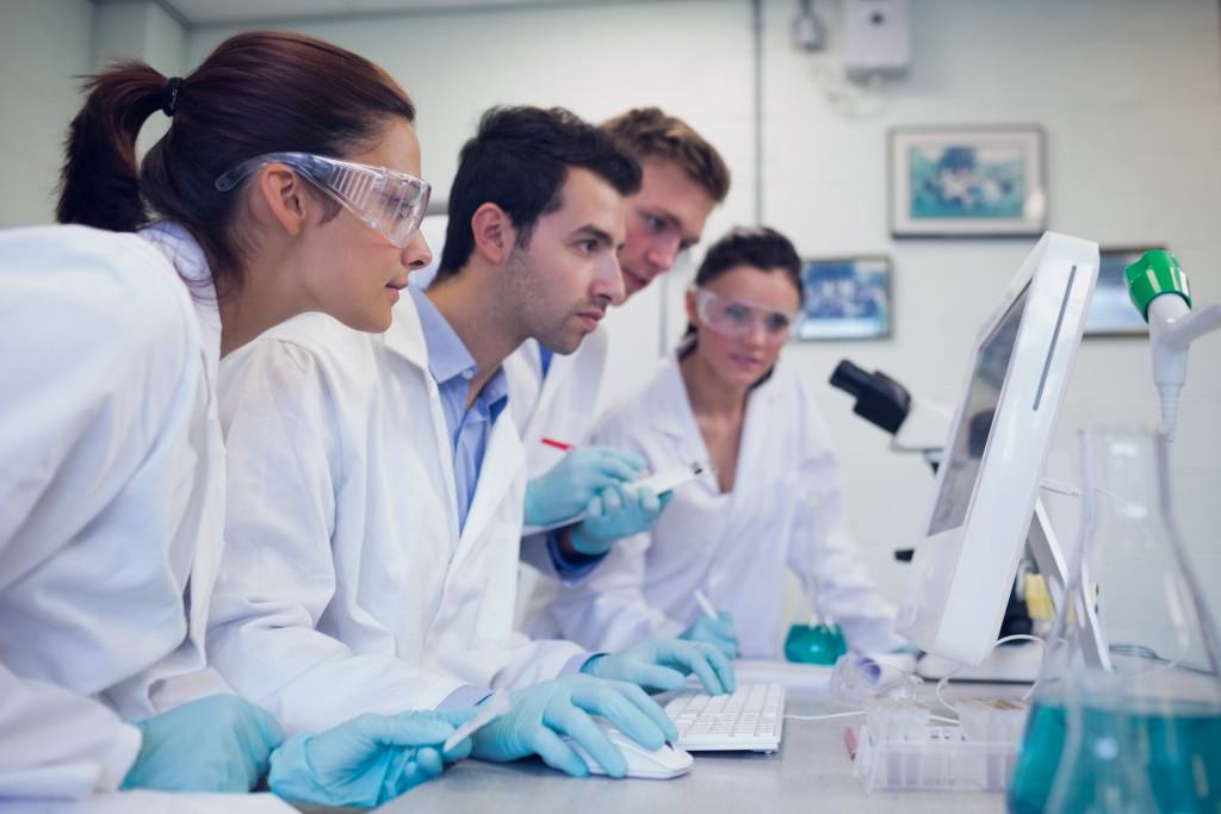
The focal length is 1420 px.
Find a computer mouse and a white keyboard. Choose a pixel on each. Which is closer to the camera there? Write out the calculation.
Computer mouse: pixel (639, 756), depth ~ 122.2 cm
White keyboard: pixel (729, 718), depth ~ 139.6 cm
Comparison: 122.2 < 139.6
Closer: computer mouse
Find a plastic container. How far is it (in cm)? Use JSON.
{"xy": [939, 746], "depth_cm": 117.3}
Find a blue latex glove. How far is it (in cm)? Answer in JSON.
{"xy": [574, 722], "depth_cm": 124.4}
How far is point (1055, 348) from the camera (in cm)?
115.2
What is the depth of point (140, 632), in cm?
118.8
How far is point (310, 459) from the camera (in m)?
1.536
